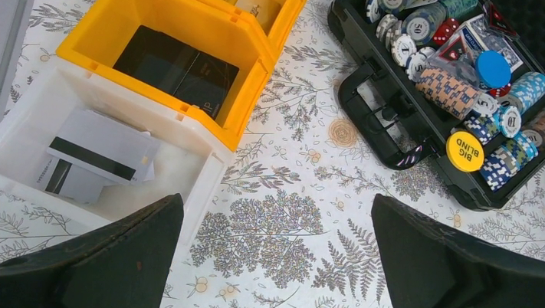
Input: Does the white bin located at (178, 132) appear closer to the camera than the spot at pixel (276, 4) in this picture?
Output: Yes
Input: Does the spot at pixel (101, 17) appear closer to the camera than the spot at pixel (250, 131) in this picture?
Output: Yes
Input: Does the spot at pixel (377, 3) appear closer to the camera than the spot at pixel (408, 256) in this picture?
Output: No
